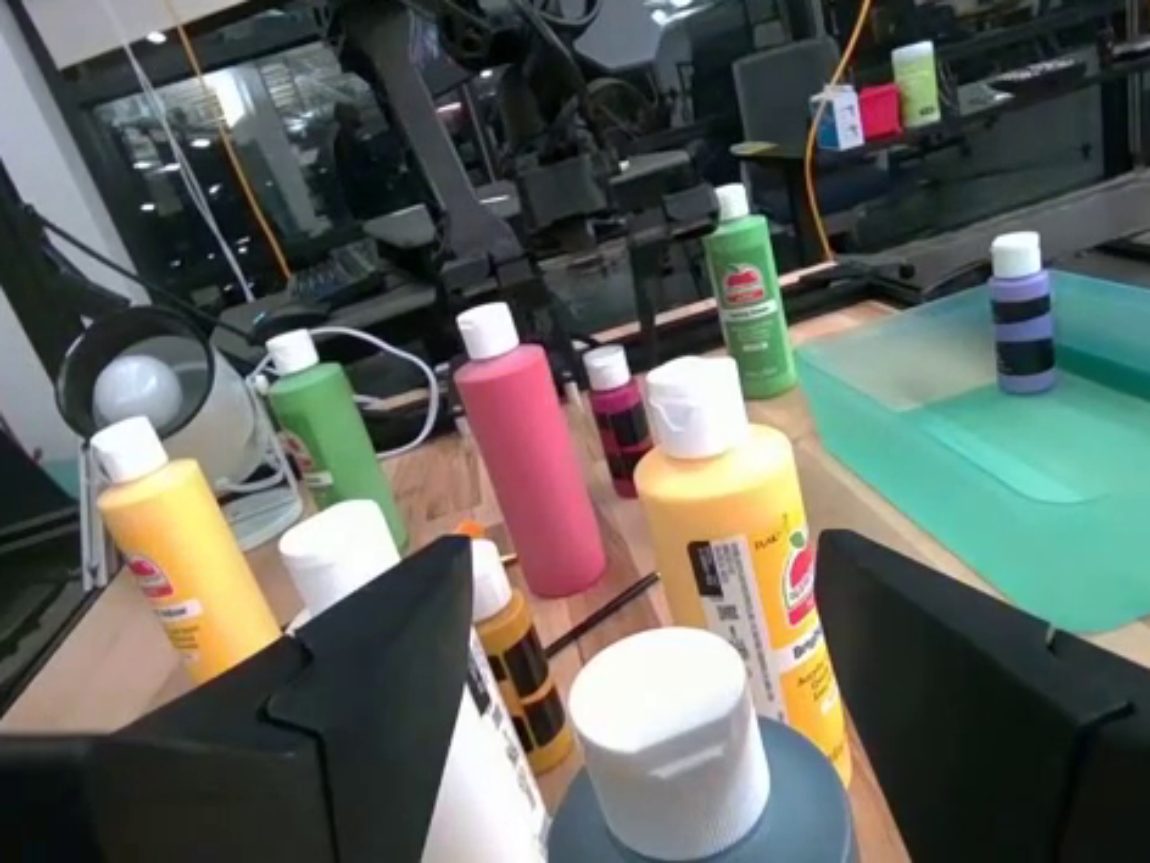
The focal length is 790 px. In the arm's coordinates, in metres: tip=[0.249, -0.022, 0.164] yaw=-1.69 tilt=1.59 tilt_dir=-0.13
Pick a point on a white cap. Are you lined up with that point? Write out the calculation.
White cap: pixel (661, 713)
Spot straight below the gripper: (714, 740)
Offset right in the picture ≈ -0.008 m
Offset up in the picture ≈ 0.005 m
Picture right, in the arm's axes = (cos(yaw), sin(yaw)) = (cos(-1.69), sin(-1.69)) = (-0.119, -0.993)
Picture up, in the arm's axes = (-sin(yaw), cos(yaw)) = (0.993, -0.119)
Move = offset right × picture right + offset up × picture up = -0.008 × (-0.119, -0.993) + 0.005 × (0.993, -0.119) = (0.006, 0.007) m
Goal = tip + move = (0.249, -0.022) + (0.006, 0.007) = (0.255, -0.015) m
Distance to move = √(0.006² + 0.007²) = 0.009 m
Lined up (within 0.02 m)? 0.009 < 0.02, so yes
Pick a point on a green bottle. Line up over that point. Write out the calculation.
Green bottle: pixel (315, 413)
Spot straight below the gripper: (714, 740)
Offset right in the picture ≈ -0.206 m
Offset up in the picture ≈ 0.379 m
Picture right, in the arm's axes = (cos(yaw), sin(yaw)) = (cos(-1.69), sin(-1.69)) = (-0.119, -0.993)
Picture up, in the arm's axes = (-sin(yaw), cos(yaw)) = (0.993, -0.119)
Move = offset right × picture right + offset up × picture up = -0.206 × (-0.119, -0.993) + 0.379 × (0.993, -0.119) = (0.401, 0.159) m
Goal = tip + move = (0.249, -0.022) + (0.401, 0.159) = (0.650, 0.137) m
Distance to move = √(0.401² + 0.159²) = 0.431 m
Already lined up (within 0.02 m)? 0.431 ≥ 0.02, so no
